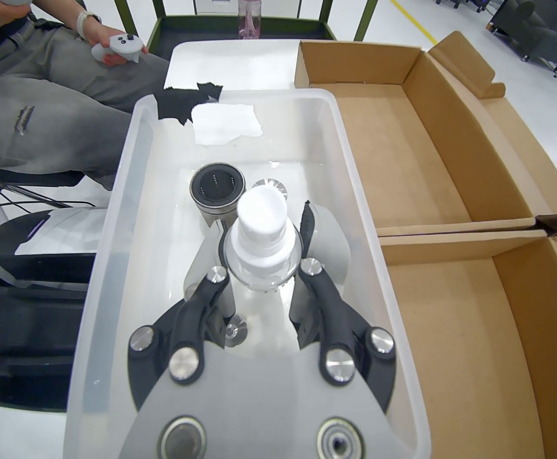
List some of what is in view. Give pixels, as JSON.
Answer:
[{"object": "bin", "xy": [348, 143]}]

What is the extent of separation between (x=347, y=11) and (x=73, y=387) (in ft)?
10.137

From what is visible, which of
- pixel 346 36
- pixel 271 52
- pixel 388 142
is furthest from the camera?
pixel 346 36

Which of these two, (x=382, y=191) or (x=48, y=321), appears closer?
(x=382, y=191)

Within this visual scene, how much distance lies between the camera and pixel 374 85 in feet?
1.213

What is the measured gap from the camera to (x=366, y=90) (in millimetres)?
363

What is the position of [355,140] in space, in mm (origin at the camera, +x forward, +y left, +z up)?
(314, -129, 125)

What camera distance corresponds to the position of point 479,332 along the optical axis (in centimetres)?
20.7

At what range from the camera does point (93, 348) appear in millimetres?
118

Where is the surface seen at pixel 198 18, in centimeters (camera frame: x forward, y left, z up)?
(75.1, 27.8, 78.1)

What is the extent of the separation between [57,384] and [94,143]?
0.520m

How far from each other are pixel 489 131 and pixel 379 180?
0.157 m

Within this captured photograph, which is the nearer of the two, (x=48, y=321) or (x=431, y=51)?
(x=431, y=51)

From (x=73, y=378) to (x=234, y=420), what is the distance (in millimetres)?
124

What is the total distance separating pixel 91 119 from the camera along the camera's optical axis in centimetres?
40.1

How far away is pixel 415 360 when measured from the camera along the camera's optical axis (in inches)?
7.73

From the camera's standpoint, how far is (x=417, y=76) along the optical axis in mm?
337

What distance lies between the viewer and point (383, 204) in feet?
0.882
